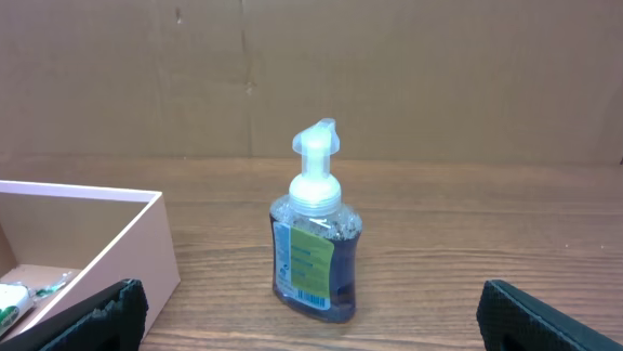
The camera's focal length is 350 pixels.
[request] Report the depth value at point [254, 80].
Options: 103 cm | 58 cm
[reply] 58 cm
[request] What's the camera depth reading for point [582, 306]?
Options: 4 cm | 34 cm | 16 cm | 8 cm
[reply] 34 cm
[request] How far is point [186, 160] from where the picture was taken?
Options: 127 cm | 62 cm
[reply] 62 cm
